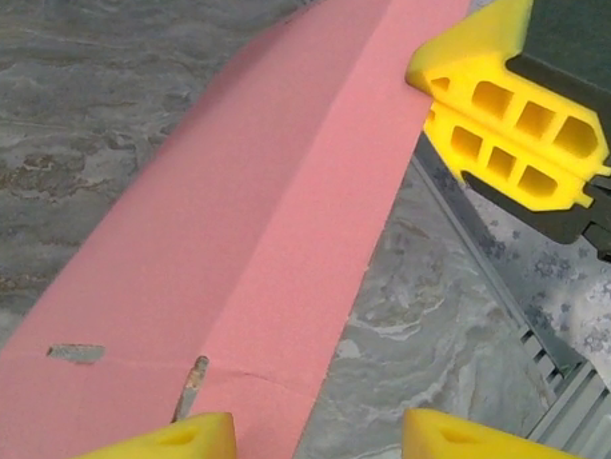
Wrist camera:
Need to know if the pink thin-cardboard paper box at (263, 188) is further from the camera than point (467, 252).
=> No
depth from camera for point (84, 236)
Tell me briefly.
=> Roughly 45.5cm from the viewpoint.
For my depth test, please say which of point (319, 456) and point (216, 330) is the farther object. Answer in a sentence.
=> It would be point (319, 456).
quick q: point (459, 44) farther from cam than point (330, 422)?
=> No
